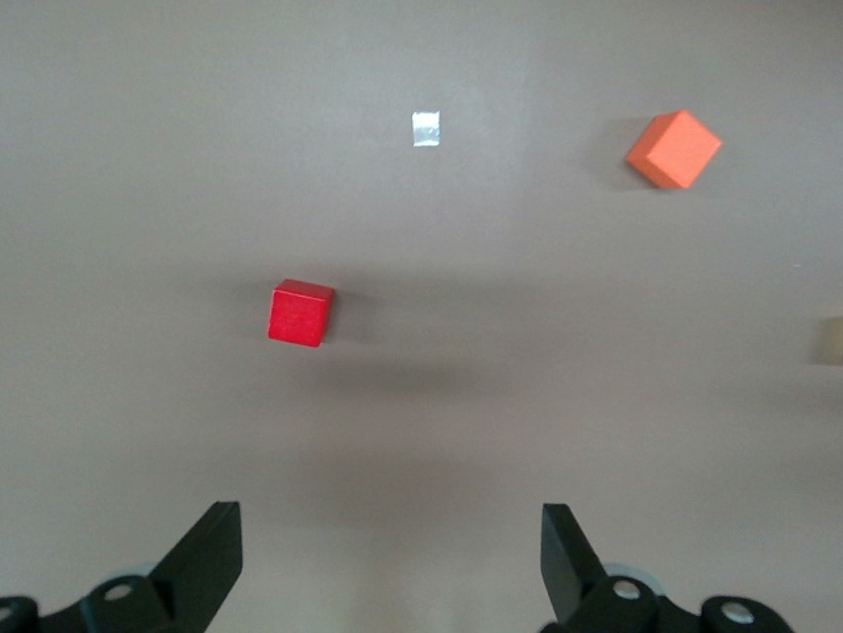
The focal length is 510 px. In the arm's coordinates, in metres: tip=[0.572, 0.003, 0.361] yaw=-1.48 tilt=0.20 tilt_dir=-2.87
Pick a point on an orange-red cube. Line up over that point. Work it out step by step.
Orange-red cube: at (677, 145)
Where the gripper would land: (401, 282)
Gap right in the image ≈ 0.247 m
Gap up in the image ≈ 0.126 m
Image right, in the arm's axes = (cos(yaw), sin(yaw)) = (cos(-1.48), sin(-1.48)) = (0.091, -0.996)
Image up, in the arm's axes = (-sin(yaw), cos(yaw)) = (0.996, 0.091)
Move = gap right × image right + gap up × image up = 0.247 × (0.091, -0.996) + 0.126 × (0.996, 0.091) = (0.148, -0.235) m
New position = tip + move = (0.572, 0.003) + (0.148, -0.235) = (0.720, -0.232) m
Distance to move = √(0.148² + (-0.235)²) = 0.278 m
Lined up to begin with (within 0.02 m)? 0.278 ≥ 0.02, so no
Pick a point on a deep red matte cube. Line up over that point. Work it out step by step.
Deep red matte cube: at (299, 309)
Where the gripper would land: (401, 282)
Gap right in the image ≈ -0.094 m
Gap up in the image ≈ -0.011 m
Image right, in the arm's axes = (cos(yaw), sin(yaw)) = (cos(-1.48), sin(-1.48)) = (0.091, -0.996)
Image up, in the arm's axes = (-sin(yaw), cos(yaw)) = (0.996, 0.091)
Move = gap right × image right + gap up × image up = -0.094 × (0.091, -0.996) + (-0.011) × (0.996, 0.091) = (-0.020, 0.093) m
New position = tip + move = (0.572, 0.003) + (-0.020, 0.093) = (0.552, 0.096) m
Distance to move = √((-0.020)² + 0.093²) = 0.095 m
Lined up to begin with (within 0.02 m)? 0.095 ≥ 0.02, so no
